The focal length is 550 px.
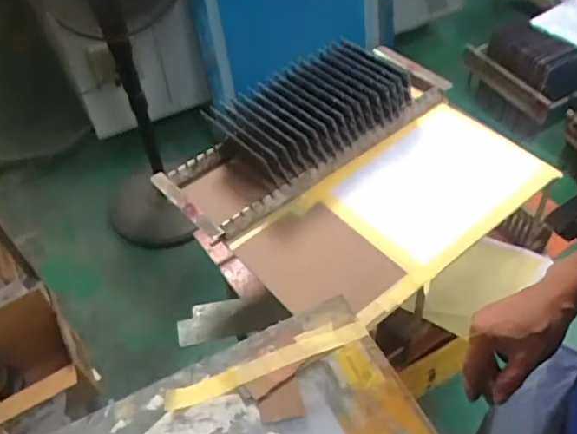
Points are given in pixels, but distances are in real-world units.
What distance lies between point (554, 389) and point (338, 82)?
554 mm

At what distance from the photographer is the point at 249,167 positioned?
923mm

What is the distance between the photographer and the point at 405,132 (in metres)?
1.006

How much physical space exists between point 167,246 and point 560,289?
138.4 centimetres

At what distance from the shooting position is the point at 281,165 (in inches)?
34.25

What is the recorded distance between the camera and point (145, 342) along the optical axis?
4.646ft

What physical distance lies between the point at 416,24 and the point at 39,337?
220.6 centimetres

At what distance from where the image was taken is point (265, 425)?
0.539m

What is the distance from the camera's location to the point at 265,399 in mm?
554

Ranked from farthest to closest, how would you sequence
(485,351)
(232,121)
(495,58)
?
1. (495,58)
2. (232,121)
3. (485,351)

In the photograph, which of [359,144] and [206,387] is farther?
[359,144]

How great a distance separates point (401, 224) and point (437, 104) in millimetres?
303

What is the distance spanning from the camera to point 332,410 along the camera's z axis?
21.75 inches

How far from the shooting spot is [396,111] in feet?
3.231

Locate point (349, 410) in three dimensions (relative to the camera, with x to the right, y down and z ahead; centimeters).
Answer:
(6.2, 19.6, 55.2)

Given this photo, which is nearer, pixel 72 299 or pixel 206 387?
pixel 206 387

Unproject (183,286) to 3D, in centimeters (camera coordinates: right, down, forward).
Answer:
(-34.5, 22.7, 179.2)

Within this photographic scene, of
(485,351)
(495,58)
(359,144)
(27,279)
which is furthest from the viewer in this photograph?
(495,58)

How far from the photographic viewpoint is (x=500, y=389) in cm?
53.9

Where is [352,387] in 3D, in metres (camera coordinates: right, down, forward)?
(0.067, 0.177, 0.567)

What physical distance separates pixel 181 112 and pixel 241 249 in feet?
5.215

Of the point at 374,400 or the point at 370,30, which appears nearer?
the point at 374,400

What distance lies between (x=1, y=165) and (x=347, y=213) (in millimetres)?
1903
